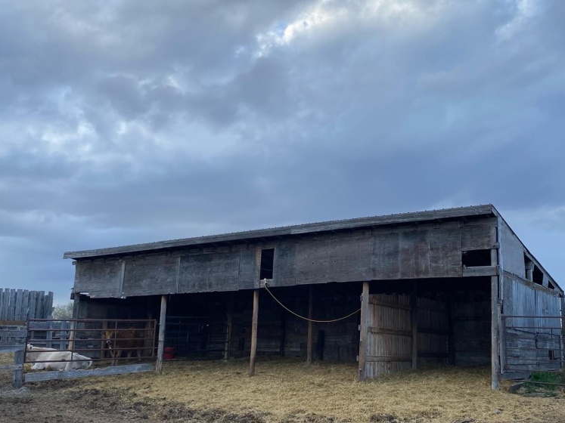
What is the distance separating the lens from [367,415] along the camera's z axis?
1113cm

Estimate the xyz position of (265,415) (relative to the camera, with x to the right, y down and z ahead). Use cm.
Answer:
(-36, 422, 1181)

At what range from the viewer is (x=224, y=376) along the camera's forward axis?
17.3 m

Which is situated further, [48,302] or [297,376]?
[48,302]

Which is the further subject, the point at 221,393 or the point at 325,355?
the point at 325,355

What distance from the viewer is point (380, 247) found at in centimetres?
1542

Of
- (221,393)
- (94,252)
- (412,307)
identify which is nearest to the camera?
(221,393)

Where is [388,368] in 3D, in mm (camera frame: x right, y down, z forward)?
(3041, 4510, 16311)

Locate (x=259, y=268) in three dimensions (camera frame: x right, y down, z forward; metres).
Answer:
(-0.74, 1.81, 18.02)

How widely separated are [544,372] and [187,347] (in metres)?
14.7

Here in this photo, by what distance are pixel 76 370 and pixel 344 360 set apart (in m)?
8.85

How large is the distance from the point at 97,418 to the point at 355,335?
10051 mm

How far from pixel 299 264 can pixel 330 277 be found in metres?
1.21

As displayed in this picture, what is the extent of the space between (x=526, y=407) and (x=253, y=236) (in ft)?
30.4

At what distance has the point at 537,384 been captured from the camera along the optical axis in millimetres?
14020

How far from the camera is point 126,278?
21.7 m

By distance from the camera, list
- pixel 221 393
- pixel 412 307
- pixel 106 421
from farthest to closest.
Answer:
1. pixel 412 307
2. pixel 221 393
3. pixel 106 421

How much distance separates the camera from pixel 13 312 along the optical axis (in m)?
24.8

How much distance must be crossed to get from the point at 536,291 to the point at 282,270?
7.95 metres

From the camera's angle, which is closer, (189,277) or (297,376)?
(297,376)

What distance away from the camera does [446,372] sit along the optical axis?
16.3m

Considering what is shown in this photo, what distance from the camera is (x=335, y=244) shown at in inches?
645

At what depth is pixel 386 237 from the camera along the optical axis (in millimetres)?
15387
